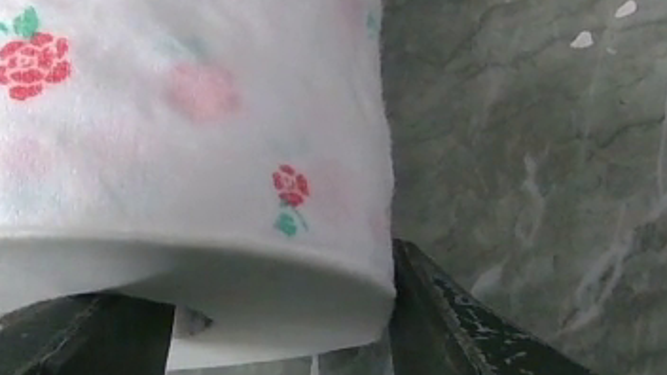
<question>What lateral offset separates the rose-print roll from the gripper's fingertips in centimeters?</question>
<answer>Left: 2.9 cm</answer>
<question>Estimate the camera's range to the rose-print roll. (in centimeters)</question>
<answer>Around 9.6 cm</answer>
